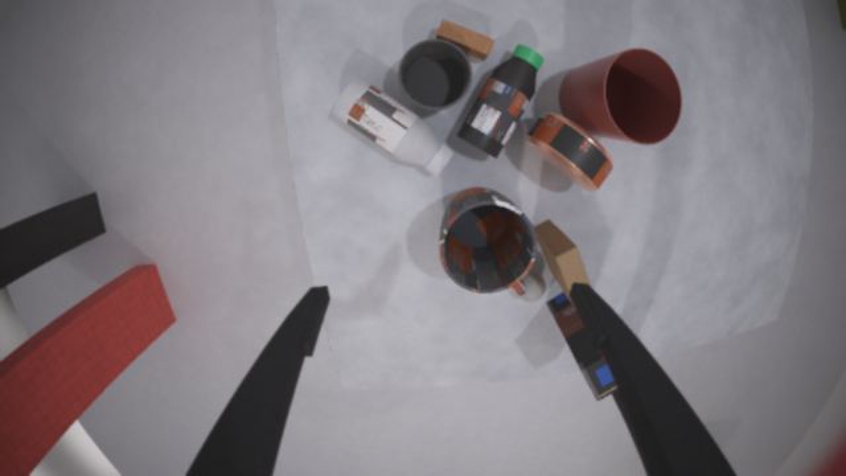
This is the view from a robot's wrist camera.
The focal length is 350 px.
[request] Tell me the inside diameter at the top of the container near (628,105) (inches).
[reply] Roughly 3.0 inches.
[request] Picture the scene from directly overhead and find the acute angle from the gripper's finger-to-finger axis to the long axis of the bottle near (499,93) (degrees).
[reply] Roughly 61 deg.
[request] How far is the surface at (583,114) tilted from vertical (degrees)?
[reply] Roughly 1 deg.
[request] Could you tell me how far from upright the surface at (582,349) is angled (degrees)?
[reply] Roughly 0 deg.
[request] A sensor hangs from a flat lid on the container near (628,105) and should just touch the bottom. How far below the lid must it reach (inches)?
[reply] Roughly 4.1 inches.
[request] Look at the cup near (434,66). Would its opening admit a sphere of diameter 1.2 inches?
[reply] Yes.
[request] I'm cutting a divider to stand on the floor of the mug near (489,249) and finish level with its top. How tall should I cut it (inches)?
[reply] Roughly 3.5 inches.
